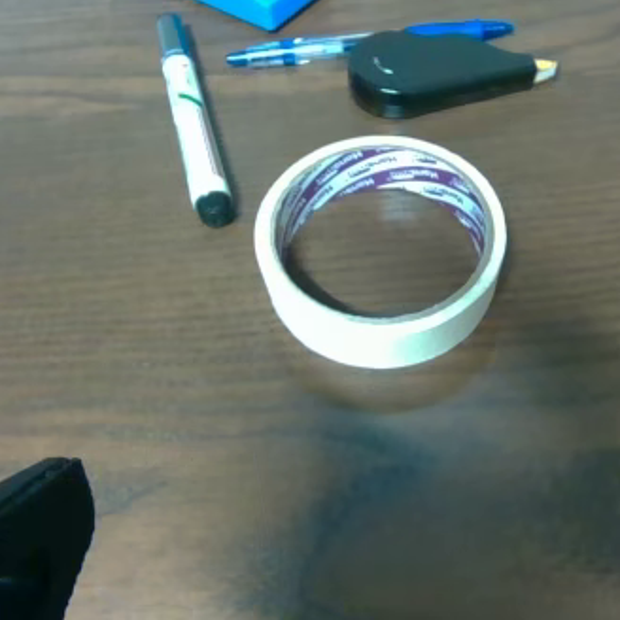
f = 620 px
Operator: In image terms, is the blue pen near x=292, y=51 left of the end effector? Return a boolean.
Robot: true
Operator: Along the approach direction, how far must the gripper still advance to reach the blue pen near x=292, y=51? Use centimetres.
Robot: approximately 25.0cm
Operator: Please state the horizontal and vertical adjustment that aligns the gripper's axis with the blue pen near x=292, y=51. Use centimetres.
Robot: left by 4.0cm; up by 4.7cm
